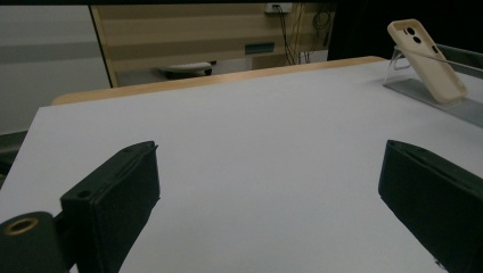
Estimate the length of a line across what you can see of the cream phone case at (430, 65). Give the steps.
Physical size ≈ 17.0 cm
Edges: (399, 21), (455, 100)
Apparent size = sqrt((455 - 399)^2 + (100 - 21)^2) = 97 px
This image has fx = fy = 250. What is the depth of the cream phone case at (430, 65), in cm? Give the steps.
Depth = focal length * physical size / apparent size = 250 * 17.0 / 97 = 43.8 cm
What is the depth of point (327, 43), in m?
1.810
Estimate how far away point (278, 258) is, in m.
0.179
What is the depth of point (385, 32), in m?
1.287
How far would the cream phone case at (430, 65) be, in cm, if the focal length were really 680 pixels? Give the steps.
Depth = focal length * physical size / apparent size = 680 * 17.0 / 97 = 119.2 cm
